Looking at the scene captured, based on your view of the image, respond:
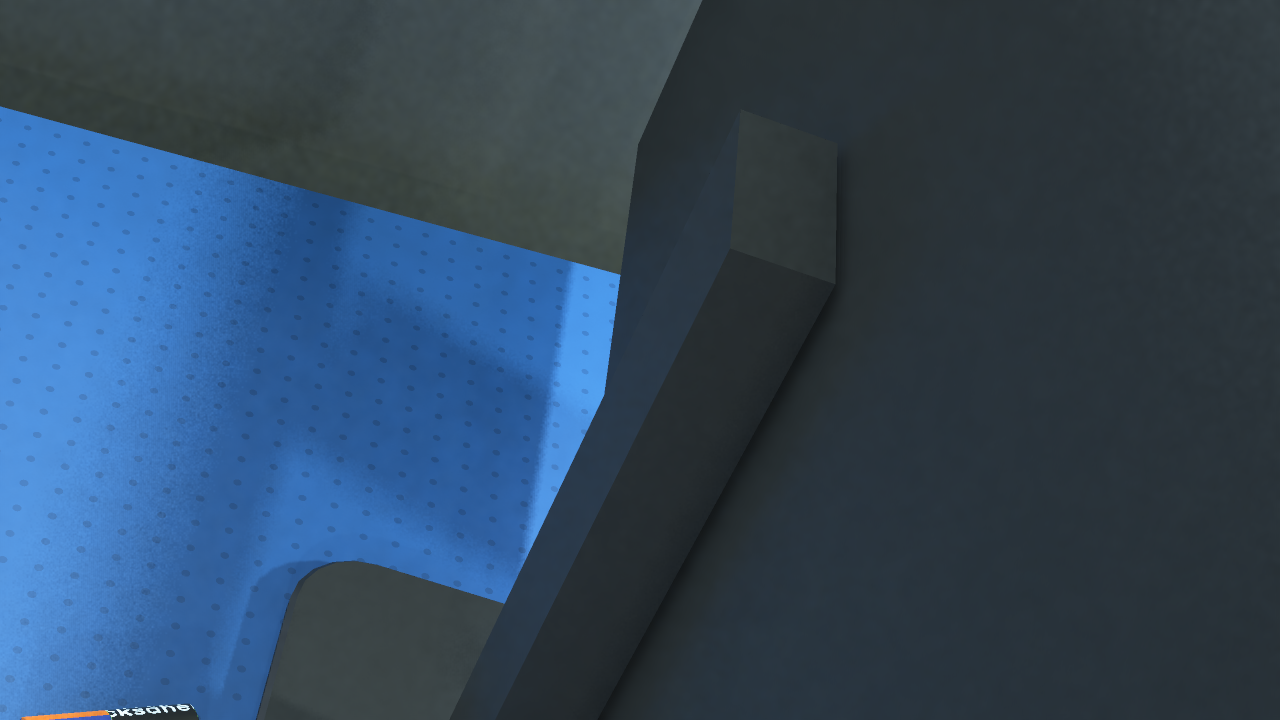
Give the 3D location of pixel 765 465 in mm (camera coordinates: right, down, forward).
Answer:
(29, 24, 501)

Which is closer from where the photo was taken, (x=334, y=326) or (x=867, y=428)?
(x=867, y=428)

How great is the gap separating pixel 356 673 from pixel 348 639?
0.014 m

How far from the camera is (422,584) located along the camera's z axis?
0.749m

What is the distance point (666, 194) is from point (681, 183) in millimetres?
24

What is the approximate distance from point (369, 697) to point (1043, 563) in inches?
16.55

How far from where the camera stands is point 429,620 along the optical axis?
0.739 m

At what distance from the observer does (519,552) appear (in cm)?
79.1

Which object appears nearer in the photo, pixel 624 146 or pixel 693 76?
pixel 693 76

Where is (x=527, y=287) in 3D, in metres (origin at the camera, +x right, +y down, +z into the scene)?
(-0.046, -0.030, 0.900)

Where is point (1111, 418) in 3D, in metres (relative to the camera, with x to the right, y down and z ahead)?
(0.067, 0.008, 0.313)

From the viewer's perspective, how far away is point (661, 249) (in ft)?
2.418

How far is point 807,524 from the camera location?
45.1cm

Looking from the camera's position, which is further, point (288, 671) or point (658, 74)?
point (658, 74)

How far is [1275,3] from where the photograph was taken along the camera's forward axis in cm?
30.3

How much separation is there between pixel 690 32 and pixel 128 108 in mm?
262

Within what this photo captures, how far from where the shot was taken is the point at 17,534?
71.7cm

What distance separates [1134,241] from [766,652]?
6.06 inches

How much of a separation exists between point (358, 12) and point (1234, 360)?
675 mm

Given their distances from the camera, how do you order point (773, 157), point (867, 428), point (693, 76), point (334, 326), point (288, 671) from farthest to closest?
point (334, 326) → point (693, 76) → point (288, 671) → point (773, 157) → point (867, 428)

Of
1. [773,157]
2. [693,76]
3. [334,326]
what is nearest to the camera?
[773,157]

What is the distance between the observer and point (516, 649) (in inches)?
23.28

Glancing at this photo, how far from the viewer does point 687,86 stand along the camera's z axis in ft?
2.611
